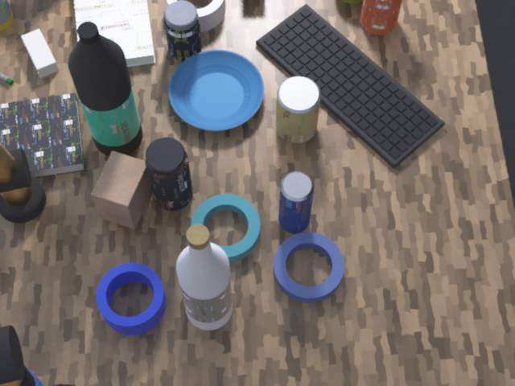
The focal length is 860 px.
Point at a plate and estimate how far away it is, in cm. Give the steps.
Position in the image: (216, 90)
Edges: (168, 90), (263, 90)
Span in pixels = 263 - 168 = 95 px
Actual span ≈ 17.1 cm
Distance = focal length · actual span / span in pixels = 860 · 17.1 / 95 = 154.8 cm
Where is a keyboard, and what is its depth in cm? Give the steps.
Position in the image: (352, 85)
Edges: (282, 22), (419, 146)
Span in pixels = √((419 - 282)² + (146 - 22)²) = 185 px
Actual span ≈ 35.5 cm
Distance = focal length · actual span / span in pixels = 860 · 35.5 / 185 = 165.0 cm
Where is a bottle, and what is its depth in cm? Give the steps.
Position in the image: (105, 92)
Edges: (78, 95), (131, 82)
Span in pixels = √((131 - 78)² + (95 - 82)²) = 55 px
Actual span ≈ 8.4 cm
Distance = focal length · actual span / span in pixels = 860 · 8.4 / 55 = 131.3 cm
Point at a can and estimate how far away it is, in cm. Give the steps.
Position in the image: (297, 109)
Edges: (276, 108), (318, 110)
Span in pixels = √((318 - 276)² + (110 - 108)²) = 42 px
Actual span ≈ 7.1 cm
Distance = focal length · actual span / span in pixels = 860 · 7.1 / 42 = 145.4 cm
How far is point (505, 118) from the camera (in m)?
2.539
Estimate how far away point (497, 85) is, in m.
2.589
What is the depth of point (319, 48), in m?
1.602
